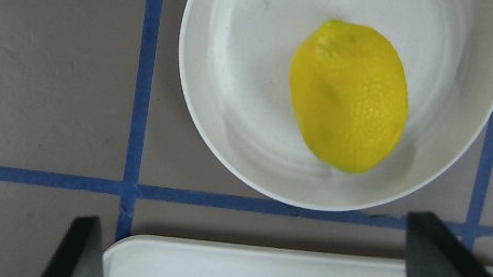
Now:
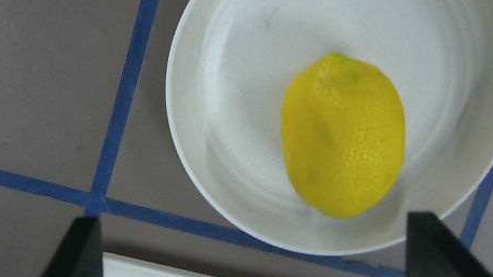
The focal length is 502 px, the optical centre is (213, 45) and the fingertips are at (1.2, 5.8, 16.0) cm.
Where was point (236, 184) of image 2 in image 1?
[258, 156]
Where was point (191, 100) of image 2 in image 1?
[205, 83]
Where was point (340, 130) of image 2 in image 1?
[345, 89]
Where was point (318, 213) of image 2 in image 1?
[337, 172]
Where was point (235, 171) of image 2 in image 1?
[255, 144]
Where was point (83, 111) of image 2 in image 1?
[107, 106]
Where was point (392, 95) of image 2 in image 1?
[389, 51]
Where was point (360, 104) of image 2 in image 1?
[360, 62]
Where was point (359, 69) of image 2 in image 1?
[356, 31]
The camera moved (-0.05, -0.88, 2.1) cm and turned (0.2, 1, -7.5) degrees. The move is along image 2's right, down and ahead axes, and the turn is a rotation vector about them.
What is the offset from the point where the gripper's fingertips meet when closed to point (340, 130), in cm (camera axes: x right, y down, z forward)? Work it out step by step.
In image 1: (345, 89)
Lens distortion: small
Without the rotation = (345, 89) rotated by (-0.2, -1, 7.5) degrees = (329, 107)
Shift in y = 107 - 130 = -23 px
Pixels from centre = 107 - 45 = 62 px
Depth = (focal length × move down - pixels from centre × move ahead) / shift = (502 × (-0.88) - 62 × 2.1) / (-23) = (-441.76 - 130.2) / (-23) = -571.96 / (-23) = 24.9 cm
Right of the camera = (x - centre x) × depth / focal length = (340 - 213) × 24.9 / 502 = 6.3 cm
Down from the camera = (y - centre y) × depth / focal length = (130 - 45) × 24.9 / 502 = 4.2 cm
Offset = (right, down, depth) - fingertips = (6.3, 4.2, 24.9) - (1.2, 5.8, 16.0) = (5.1, -1.6, 8.9) cm
Is that point where the fingertips would close? no
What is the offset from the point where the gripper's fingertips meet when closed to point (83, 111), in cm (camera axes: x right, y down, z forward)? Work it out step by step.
In image 1: (107, 106)
Lens distortion: small
Without the rotation = (107, 106) rotated by (-0.2, -1, 7.5) degrees = (91, 93)
Shift in y = 93 - 111 = -18 px
Pixels from centre = 93 - 45 = 48 px
Depth = (focal length × move down - pixels from centre × move ahead) / shift = (502 × (-0.88) - 48 × 2.1) / (-18) = (-441.76 - 100.8) / (-18) = -542.56 / (-18) = 30.1 cm
Right of the camera = (x - centre x) × depth / focal length = (83 - 213) × 30.1 / 502 = -7.8 cm
Down from the camera = (y - centre y) × depth / focal length = (111 - 45) × 30.1 / 502 = 4.0 cm
Offset = (right, down, depth) - fingertips = (-7.8, 4.0, 30.1) - (1.2, 5.8, 16.0) = (-9.0, -1.8, 14.1) cm
Is that point where the fingertips would close? no
